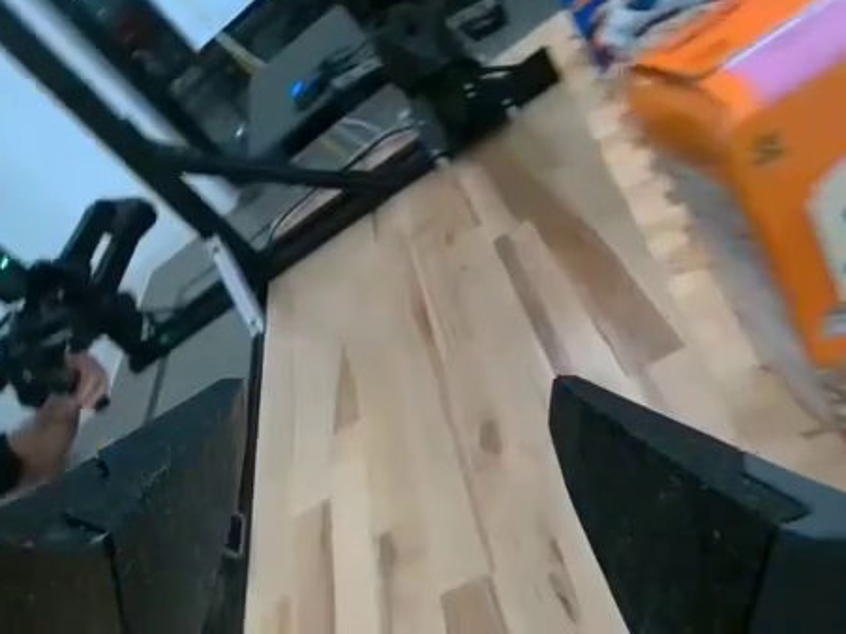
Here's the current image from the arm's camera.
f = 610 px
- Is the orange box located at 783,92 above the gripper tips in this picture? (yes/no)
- Yes.
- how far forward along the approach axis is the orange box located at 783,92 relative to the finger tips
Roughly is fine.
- 0.04m ahead.
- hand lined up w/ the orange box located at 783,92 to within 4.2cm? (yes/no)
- no
